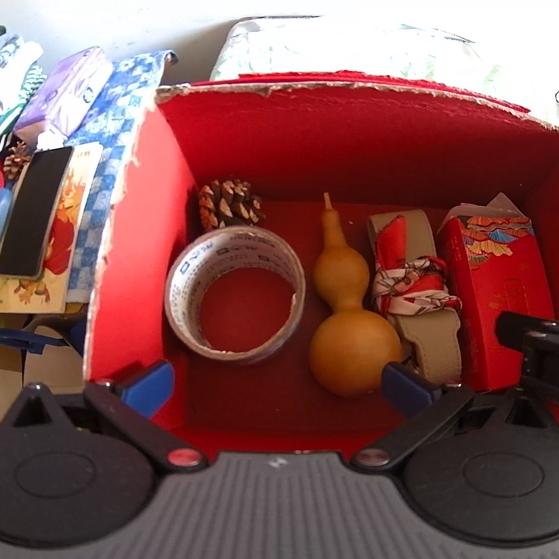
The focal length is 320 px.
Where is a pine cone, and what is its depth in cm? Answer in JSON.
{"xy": [230, 206], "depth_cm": 21.7}
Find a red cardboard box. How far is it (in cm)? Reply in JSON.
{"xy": [133, 240], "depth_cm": 14.3}
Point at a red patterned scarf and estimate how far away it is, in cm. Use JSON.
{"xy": [413, 283], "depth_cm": 20.6}
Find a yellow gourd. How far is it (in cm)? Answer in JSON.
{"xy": [346, 310], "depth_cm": 19.6}
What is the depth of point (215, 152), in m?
0.204
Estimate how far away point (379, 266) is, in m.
0.213
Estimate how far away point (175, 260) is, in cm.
20.4
